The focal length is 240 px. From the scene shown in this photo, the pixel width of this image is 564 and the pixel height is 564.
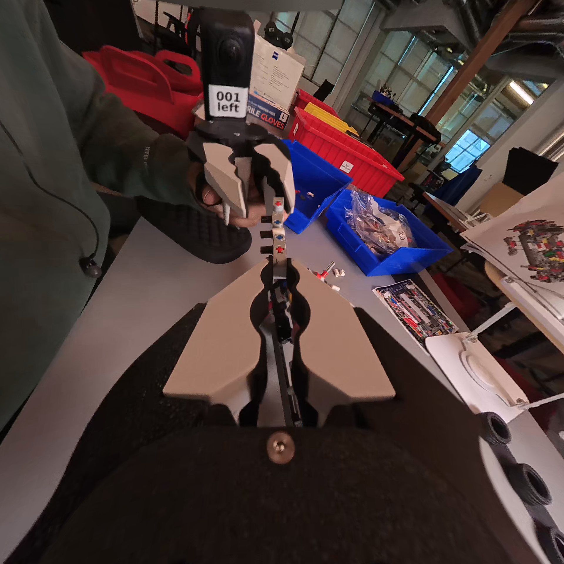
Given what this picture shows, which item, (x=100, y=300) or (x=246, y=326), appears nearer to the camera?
(x=246, y=326)

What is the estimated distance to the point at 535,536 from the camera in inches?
11.43

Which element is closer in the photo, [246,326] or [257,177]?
[246,326]

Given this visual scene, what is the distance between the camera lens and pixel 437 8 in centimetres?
413.0

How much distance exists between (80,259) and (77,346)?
0.079 metres

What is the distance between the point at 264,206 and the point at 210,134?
0.278ft

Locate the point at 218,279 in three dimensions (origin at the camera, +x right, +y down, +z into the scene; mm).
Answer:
(-93, -3, 345)

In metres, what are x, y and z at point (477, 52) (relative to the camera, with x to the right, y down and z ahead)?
(2.667, -3.132, 3.229)

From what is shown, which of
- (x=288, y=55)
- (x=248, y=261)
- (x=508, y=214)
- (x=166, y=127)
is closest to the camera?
(x=248, y=261)

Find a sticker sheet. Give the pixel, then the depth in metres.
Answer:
(415, 311), 0.535 metres

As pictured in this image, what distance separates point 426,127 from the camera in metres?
2.772

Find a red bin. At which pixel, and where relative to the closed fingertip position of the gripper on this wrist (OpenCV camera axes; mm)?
(335, 146), offset (175, -425, 617)

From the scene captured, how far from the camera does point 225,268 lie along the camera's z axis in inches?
14.41

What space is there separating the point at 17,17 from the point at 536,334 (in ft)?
7.626

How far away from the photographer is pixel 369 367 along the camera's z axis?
2.79 inches

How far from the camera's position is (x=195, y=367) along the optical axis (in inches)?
2.76

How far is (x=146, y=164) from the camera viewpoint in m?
0.300

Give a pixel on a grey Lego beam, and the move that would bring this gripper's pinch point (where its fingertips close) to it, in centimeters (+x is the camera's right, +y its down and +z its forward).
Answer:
[279,241], offset (-0.2, -1.1, -0.4)

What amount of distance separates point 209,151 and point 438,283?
94.92 inches

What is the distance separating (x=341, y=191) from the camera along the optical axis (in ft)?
1.898
